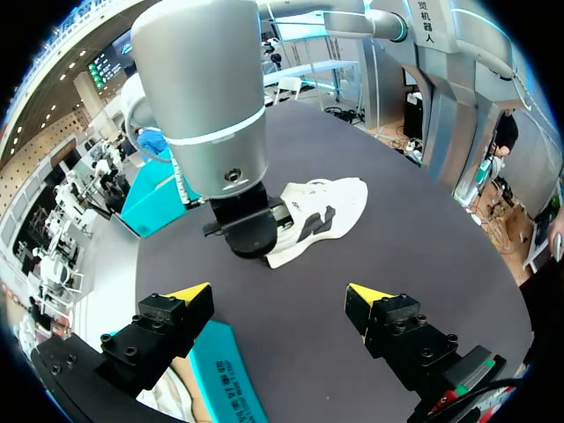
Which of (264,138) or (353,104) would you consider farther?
(353,104)

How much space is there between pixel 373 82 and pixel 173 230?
85.04 inches

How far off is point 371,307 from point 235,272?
0.370 m

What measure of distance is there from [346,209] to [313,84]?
184.66 inches

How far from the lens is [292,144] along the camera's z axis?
26.51 inches

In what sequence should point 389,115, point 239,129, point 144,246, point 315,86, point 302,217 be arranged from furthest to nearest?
point 315,86 > point 389,115 > point 144,246 > point 302,217 > point 239,129

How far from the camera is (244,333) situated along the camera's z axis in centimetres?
30.9

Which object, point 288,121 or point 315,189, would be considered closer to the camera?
point 315,189

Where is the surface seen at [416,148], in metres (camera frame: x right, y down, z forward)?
(1.439, -0.713, 1.493)

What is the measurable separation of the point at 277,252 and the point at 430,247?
13.30 inches

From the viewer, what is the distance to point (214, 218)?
52.9cm

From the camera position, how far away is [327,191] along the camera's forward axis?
35.9 centimetres

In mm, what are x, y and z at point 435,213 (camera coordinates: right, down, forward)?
(384, -5, 343)

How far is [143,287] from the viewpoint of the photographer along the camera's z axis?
1.429 feet

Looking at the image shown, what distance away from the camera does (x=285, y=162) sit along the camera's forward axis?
604 millimetres

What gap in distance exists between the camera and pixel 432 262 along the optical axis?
0.285 meters

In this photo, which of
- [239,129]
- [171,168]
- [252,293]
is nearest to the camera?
[239,129]

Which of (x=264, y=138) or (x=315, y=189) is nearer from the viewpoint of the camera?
(x=264, y=138)

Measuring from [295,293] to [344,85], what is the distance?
335.7 centimetres

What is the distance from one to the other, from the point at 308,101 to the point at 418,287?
3634 mm

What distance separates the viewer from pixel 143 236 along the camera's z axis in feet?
1.856

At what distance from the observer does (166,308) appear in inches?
2.35

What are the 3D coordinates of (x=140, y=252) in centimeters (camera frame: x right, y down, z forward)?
(-51.5, 13.5, 53.7)
